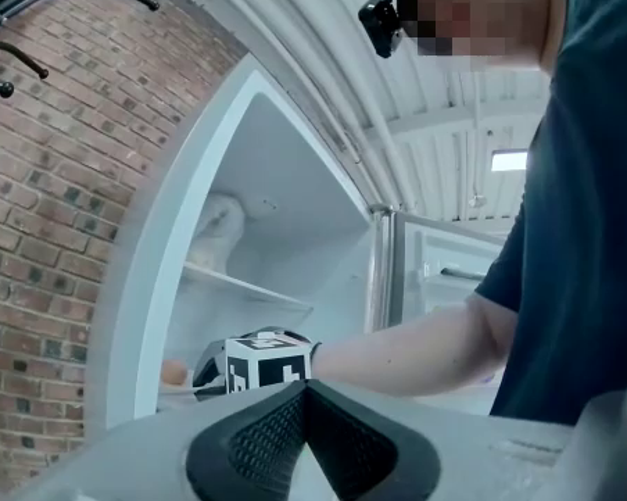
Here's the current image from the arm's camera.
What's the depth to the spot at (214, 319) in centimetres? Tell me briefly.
Roughly 59.8 centimetres from the viewpoint.
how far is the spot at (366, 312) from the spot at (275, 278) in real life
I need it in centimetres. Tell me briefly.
Roughly 32.8 centimetres in a straight line.
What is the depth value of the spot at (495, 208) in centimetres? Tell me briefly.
Close to 253.1 centimetres.
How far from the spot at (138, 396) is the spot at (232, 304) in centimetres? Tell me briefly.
Best guess: 58.2 centimetres.
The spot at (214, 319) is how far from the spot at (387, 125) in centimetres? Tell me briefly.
207.3 centimetres or so.
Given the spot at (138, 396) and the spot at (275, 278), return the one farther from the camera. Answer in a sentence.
It would be the spot at (275, 278).
